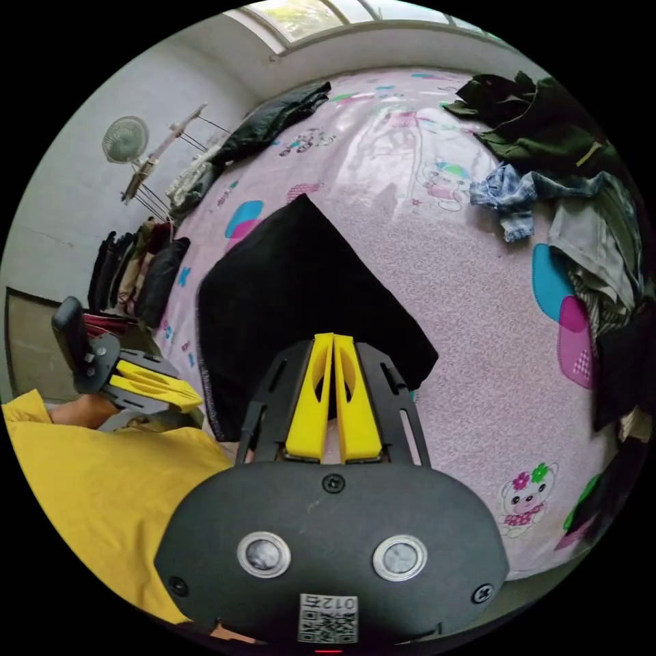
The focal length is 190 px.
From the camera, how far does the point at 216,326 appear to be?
0.270 metres

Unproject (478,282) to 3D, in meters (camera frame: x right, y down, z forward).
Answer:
(0.200, -0.069, 0.205)

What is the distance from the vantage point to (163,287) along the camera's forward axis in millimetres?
530

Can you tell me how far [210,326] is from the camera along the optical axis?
0.273 meters

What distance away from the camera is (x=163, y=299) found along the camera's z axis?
541mm

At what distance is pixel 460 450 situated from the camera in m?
0.181

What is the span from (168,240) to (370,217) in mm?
1011

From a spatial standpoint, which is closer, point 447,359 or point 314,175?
point 447,359

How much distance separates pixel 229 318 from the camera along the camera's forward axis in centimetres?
26.3

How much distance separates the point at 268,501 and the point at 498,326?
0.282 metres

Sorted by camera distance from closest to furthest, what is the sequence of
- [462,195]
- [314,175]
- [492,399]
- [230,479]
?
[230,479]
[492,399]
[462,195]
[314,175]

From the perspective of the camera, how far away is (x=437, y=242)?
9.19 inches

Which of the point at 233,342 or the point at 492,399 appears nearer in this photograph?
the point at 492,399

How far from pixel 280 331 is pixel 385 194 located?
293 millimetres

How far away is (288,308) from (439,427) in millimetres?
248

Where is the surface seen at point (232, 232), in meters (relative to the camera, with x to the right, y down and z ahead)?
(-0.266, -0.277, 0.441)

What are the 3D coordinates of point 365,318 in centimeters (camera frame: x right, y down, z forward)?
(4.4, -2.0, 23.2)

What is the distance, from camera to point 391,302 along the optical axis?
0.231 metres

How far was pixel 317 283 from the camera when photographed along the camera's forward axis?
24.6 cm

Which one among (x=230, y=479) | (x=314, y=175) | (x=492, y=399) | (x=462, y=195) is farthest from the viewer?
(x=314, y=175)

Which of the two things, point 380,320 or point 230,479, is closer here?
point 230,479

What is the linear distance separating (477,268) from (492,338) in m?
0.097

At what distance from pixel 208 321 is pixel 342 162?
43.7 cm
